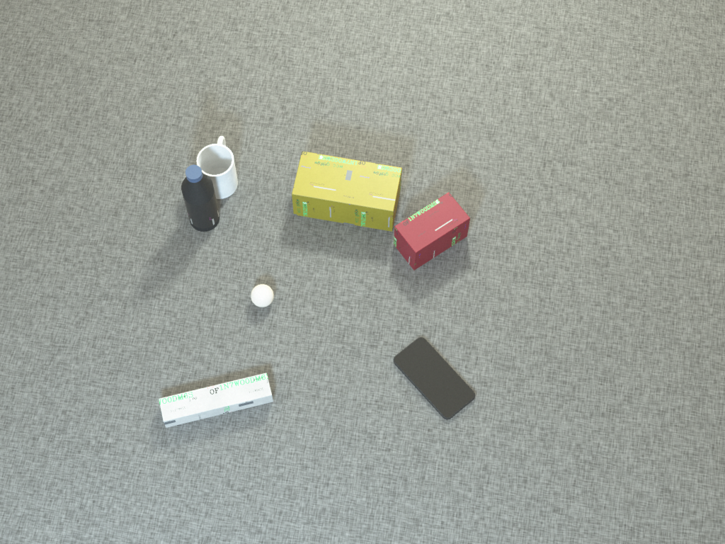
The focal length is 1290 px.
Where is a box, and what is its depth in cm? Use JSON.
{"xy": [346, 190], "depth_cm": 243.0}
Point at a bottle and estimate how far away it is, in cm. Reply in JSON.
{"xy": [200, 200], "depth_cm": 237.3}
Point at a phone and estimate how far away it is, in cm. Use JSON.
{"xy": [434, 378], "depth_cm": 235.8}
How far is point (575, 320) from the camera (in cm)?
241.5
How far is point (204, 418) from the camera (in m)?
2.331
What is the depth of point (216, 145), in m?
2.465
